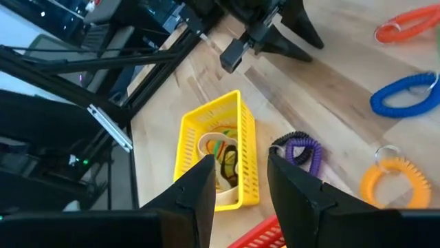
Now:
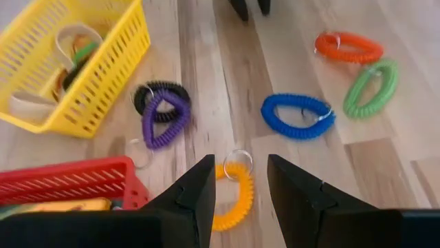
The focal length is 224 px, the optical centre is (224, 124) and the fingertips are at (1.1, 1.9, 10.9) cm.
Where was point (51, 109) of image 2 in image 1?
[233, 190]
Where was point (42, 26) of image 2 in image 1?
[189, 147]
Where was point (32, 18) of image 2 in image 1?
[183, 146]
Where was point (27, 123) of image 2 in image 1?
[229, 205]
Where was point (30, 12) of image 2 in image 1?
[181, 143]
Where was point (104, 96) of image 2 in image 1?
[252, 167]
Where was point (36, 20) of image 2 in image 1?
[185, 145]
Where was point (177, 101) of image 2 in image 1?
[303, 142]
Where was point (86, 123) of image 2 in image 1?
[253, 191]
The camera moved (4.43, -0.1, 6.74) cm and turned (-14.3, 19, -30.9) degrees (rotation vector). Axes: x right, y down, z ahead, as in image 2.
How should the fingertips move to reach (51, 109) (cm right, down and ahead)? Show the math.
Match in image 1: (233, 190)
Lens distortion: small
With the camera's turn undone = (233, 190) rotated by (14.3, -19, 30.9) degrees = (139, 112)
Shift in x = 139 − 51 = 88 px
Pixels from centre = 139 − 224 = -85 px
Depth = (focal length × move right − pixels from centre × move ahead) ÷ shift = (224 × 4.43 − (-85) × 6.74) ÷ 88 = (992.32 − (-572.9)) ÷ 88 = 1565.22 ÷ 88 = 17.8 cm
Right of the camera = (x − centre x) × depth ÷ focal length = (51 − 224) × 17.8 ÷ 224 = -13.7 cm
Down from the camera = (y − centre y) × depth ÷ focal length = (109 − 124) × 17.8 ÷ 224 = -1.2 cm
Offset = (right, down, depth) − fingertips = (-13.7, -1.2, 17.8) − (1.1, 1.9, 10.9) = (-14.8, -3.1, 6.9) cm
Between the fingers? no
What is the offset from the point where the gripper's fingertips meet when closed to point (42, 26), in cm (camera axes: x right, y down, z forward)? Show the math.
Match in image 1: (189, 147)
Lens distortion: small
With the camera's turn undone = (189, 147) rotated by (14.3, -19, 30.9) degrees = (116, 46)
Shift in x = 116 − 42 = 74 px
Pixels from centre = 116 − 224 = -108 px
Depth = (focal length × move right − pixels from centre × move ahead) ÷ shift = (224 × 4.43 − (-108) × 6.74) ÷ 74 = (992.32 − (-727.92)) ÷ 74 = 1720.24 ÷ 74 = 23.2 cm
Right of the camera ≈ -19.2 cm
Down from the camera ≈ -10.2 cm
Offset = (right, down, depth) − fingertips = (-19.2, -10.2, 23.2) − (1.1, 1.9, 10.9) = (-20.3, -12.1, 12.3) cm
Between the fingers? no
